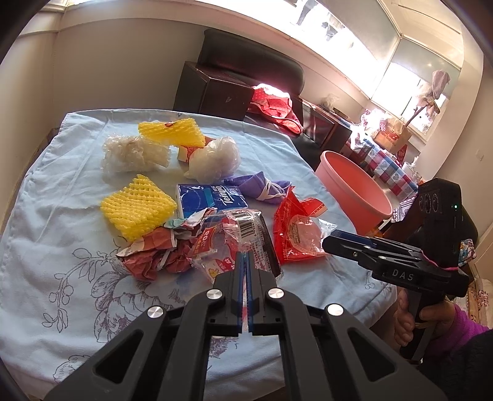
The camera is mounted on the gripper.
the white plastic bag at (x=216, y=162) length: 0.08 meters
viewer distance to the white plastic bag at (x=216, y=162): 0.22 meters
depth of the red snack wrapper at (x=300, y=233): 0.23 meters
